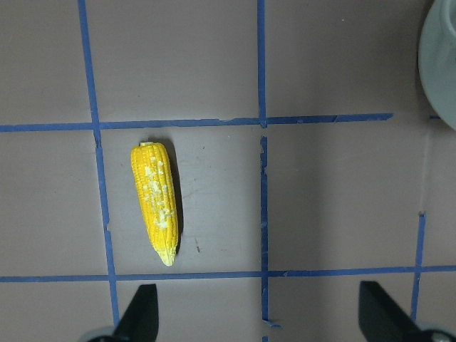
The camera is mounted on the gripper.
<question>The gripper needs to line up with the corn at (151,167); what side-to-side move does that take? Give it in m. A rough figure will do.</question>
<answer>left 0.12</answer>
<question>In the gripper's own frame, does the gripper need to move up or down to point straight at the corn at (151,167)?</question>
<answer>up</answer>
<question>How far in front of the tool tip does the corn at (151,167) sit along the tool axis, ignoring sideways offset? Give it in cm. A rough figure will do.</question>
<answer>29</answer>
